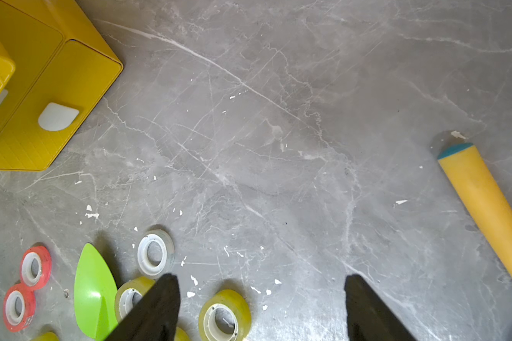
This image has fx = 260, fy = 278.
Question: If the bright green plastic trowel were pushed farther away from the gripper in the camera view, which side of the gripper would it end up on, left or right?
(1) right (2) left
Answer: (2) left

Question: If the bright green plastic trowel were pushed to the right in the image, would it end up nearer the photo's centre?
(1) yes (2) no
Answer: (1) yes

